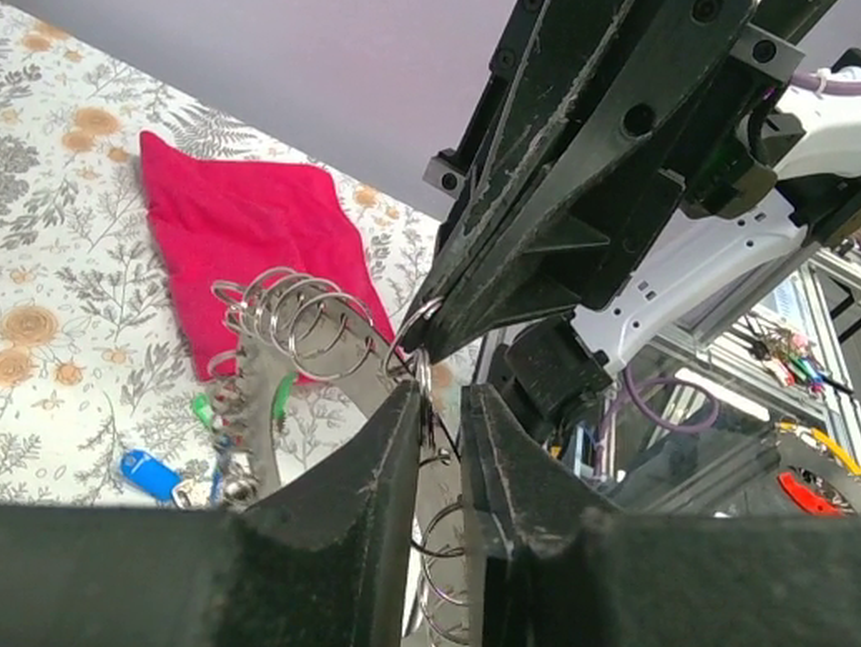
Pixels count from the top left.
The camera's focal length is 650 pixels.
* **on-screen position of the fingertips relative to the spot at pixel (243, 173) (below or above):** Below.
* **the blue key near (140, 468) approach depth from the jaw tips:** 5.2 in.
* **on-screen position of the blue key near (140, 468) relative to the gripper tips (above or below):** Below.
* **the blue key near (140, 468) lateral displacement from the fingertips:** 8.8 in left.
